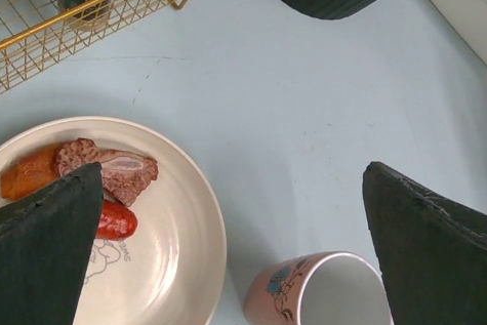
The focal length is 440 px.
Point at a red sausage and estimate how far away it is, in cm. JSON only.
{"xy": [117, 220], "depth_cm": 32.1}
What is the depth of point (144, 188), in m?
0.354
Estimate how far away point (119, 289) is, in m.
0.331
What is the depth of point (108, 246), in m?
0.337
